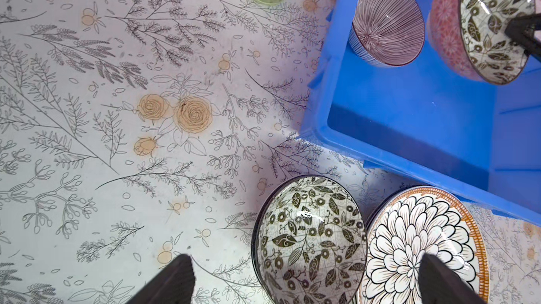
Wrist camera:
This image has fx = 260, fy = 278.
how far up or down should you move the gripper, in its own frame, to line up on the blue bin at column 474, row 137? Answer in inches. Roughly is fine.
5 in down
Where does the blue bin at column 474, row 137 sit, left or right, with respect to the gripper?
right
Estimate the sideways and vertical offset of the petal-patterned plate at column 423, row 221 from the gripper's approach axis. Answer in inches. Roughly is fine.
6 in to the right; 7 in down
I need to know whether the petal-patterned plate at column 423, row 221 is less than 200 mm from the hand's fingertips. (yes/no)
no
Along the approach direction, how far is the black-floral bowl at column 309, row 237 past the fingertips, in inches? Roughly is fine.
roughly 6 in
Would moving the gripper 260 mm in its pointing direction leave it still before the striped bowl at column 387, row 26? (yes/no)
yes
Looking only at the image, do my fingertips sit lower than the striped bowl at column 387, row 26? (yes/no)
yes
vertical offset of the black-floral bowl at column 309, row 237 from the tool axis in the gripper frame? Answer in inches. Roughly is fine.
6 in down
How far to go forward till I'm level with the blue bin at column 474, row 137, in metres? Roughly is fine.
roughly 0.31 m
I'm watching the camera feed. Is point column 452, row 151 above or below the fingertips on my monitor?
above
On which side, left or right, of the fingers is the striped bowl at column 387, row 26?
right
